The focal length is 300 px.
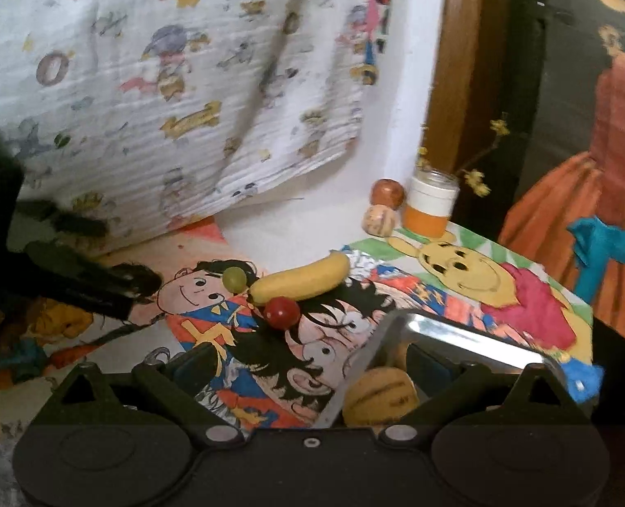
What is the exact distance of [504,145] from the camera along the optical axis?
604 millimetres

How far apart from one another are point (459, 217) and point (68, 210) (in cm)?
76.4

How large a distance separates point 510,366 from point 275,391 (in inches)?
8.93

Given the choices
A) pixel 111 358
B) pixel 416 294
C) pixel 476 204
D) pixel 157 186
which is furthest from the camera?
pixel 476 204

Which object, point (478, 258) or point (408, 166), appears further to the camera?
point (408, 166)

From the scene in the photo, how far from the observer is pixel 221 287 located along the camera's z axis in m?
0.31

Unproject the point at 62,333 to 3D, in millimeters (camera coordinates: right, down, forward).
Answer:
(-237, 72, 207)

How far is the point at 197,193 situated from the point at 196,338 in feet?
0.62

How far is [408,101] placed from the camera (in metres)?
0.55

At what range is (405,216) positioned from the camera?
1.681ft

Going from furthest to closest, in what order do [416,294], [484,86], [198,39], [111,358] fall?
[484,86]
[416,294]
[198,39]
[111,358]

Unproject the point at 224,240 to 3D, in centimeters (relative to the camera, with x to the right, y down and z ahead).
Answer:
(-11.8, -1.8, 39.4)

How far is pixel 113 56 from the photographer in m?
0.20

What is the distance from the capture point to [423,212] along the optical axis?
479mm

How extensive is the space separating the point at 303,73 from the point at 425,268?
325mm

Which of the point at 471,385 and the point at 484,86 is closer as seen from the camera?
the point at 471,385

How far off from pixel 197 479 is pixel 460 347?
28.8cm

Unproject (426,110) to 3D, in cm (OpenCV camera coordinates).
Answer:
(22.6, -28.9, 53.1)

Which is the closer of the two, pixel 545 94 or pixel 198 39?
pixel 198 39

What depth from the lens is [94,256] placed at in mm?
290

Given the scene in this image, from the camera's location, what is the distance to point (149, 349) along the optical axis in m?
0.22

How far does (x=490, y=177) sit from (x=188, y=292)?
0.73 m

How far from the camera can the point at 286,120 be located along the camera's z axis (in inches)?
15.31
